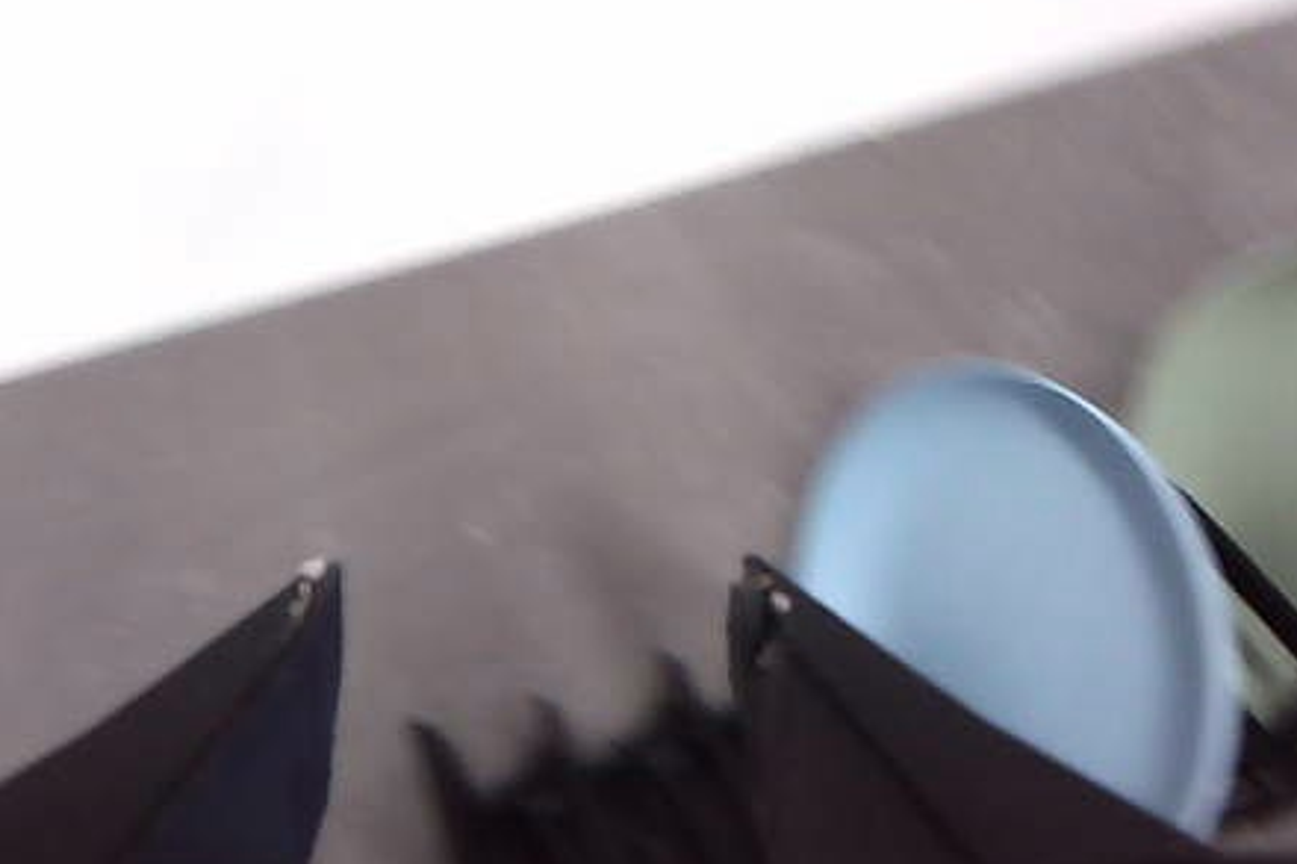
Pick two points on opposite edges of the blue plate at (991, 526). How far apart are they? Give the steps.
True size ≈ 18.0 cm
Edges: (849, 428), (1236, 702)
Apparent size = √((1236 − 849)² + (702 − 428)²) = 474 px
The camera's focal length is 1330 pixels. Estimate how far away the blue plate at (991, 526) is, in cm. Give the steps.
Depth = focal length × true size / apparent size = 1330 × 18.0 / 474 = 50.5 cm
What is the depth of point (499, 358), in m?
0.80
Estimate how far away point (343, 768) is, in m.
0.60
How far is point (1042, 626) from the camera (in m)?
0.50
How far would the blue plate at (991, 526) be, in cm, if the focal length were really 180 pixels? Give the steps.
Depth = focal length × true size / apparent size = 180 × 18.0 / 474 = 6.8 cm
